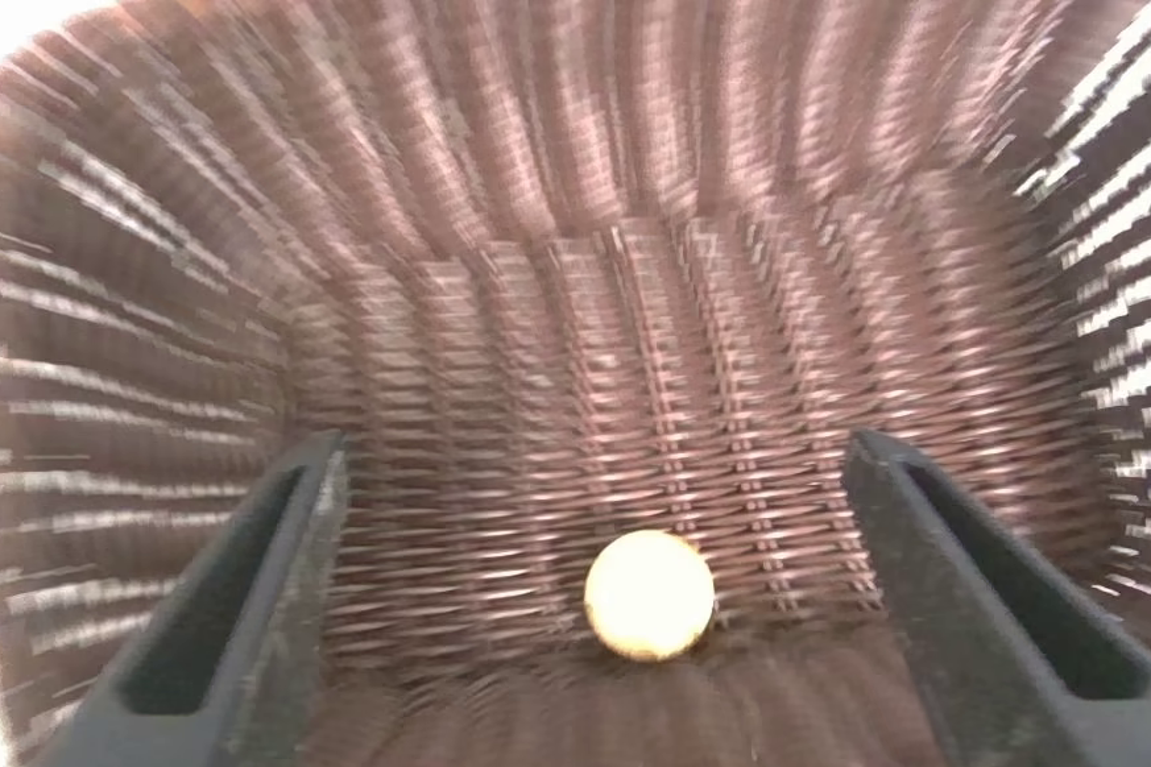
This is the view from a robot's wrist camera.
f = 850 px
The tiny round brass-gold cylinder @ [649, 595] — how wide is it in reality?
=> 3.9 centimetres
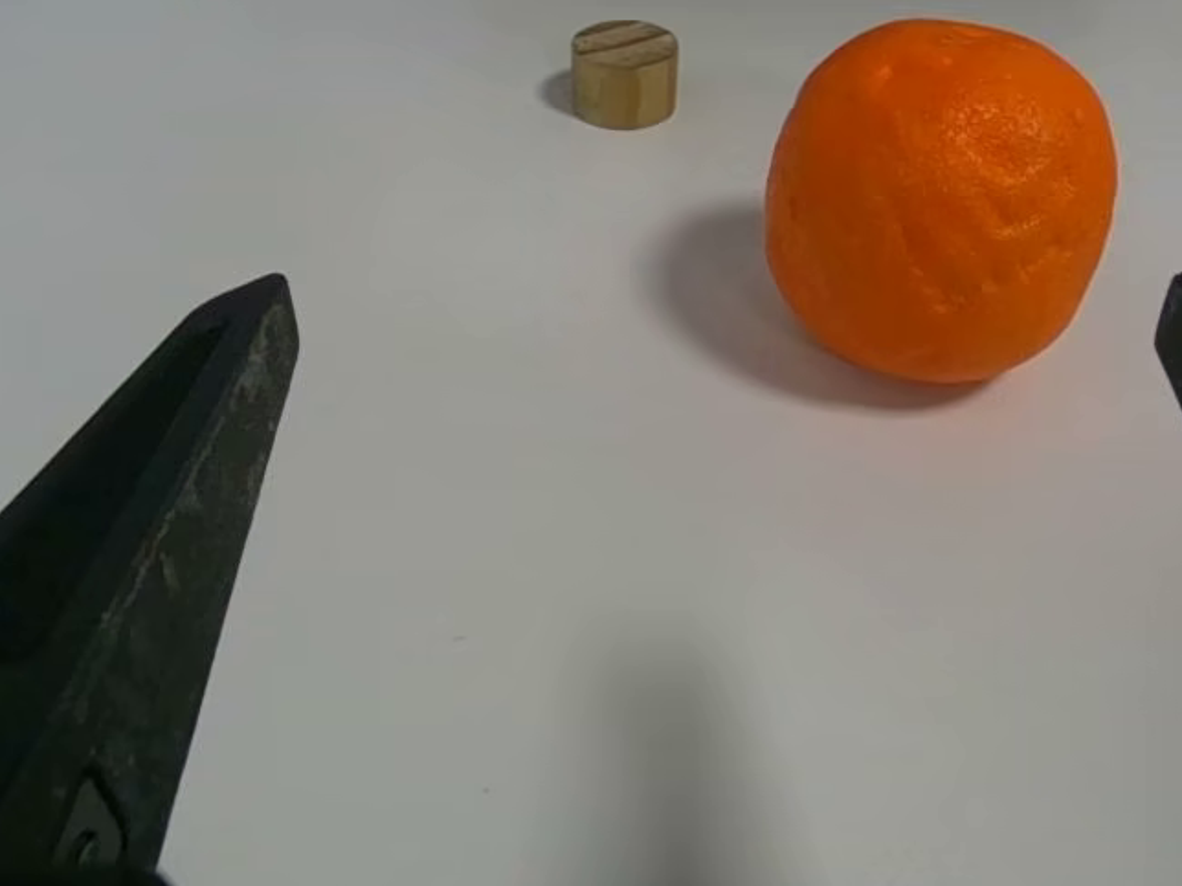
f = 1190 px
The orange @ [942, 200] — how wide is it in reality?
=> 7.0 centimetres
